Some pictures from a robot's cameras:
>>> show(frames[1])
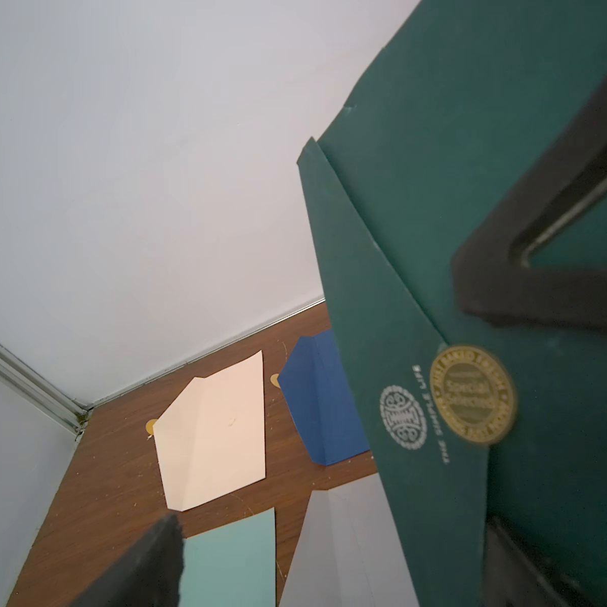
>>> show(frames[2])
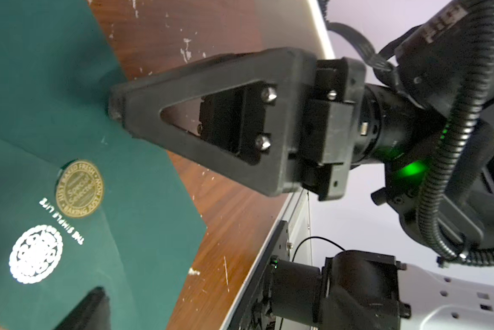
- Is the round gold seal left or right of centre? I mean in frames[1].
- right
